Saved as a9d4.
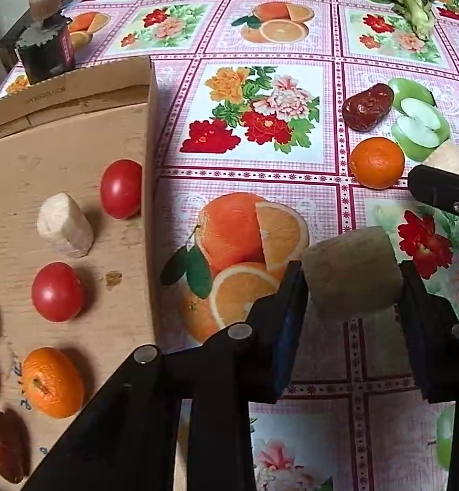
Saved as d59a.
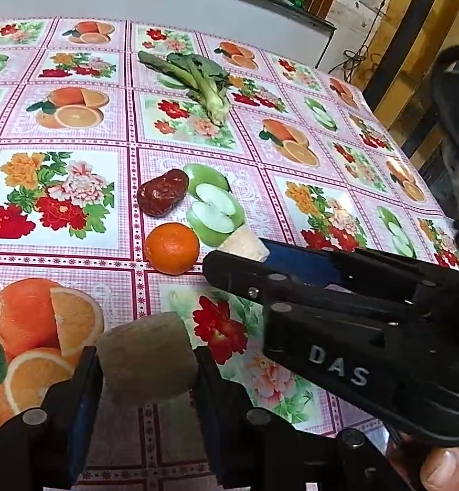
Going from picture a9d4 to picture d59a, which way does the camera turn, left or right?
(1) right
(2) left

1

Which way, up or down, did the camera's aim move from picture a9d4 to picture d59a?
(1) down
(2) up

2

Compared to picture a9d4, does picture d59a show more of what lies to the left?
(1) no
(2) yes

1

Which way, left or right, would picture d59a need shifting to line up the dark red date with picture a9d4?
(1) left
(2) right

2

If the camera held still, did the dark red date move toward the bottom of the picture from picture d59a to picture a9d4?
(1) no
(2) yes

1

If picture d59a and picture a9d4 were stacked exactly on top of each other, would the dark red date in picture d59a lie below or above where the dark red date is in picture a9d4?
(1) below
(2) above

1

